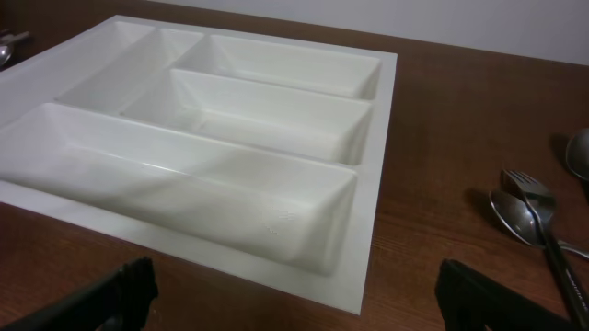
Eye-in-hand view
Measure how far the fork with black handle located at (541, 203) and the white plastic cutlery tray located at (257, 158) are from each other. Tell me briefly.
24.2 centimeters
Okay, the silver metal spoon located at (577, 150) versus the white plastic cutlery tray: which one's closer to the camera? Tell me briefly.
Looks like the white plastic cutlery tray.
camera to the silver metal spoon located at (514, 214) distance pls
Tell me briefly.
Roughly 24.8 centimeters from the viewpoint.
